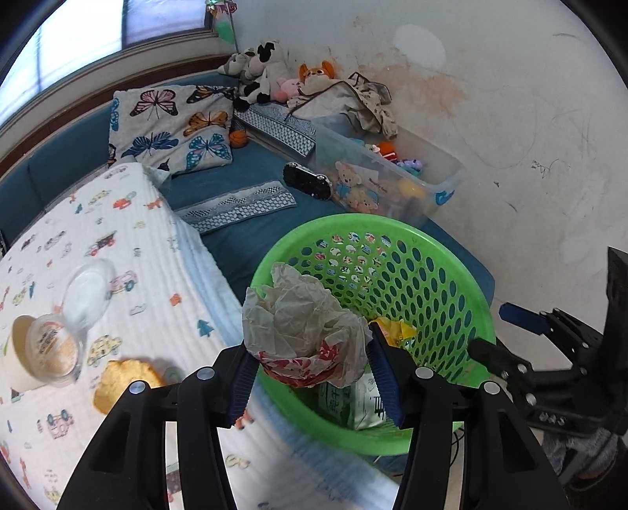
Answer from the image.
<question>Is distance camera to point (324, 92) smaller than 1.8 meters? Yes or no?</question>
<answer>Yes</answer>
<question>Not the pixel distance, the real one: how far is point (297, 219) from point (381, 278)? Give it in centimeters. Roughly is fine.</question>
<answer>About 41 centimeters apart.</answer>
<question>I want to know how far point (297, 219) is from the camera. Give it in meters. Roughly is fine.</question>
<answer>0.71 meters from the camera.</answer>
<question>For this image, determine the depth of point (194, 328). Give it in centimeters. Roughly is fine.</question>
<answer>It's roughly 19 centimeters from the lens.</answer>
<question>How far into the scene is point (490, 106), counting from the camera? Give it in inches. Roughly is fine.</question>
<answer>Point (490, 106) sits about 17 inches away.</answer>
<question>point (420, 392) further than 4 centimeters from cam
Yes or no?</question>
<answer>Yes</answer>
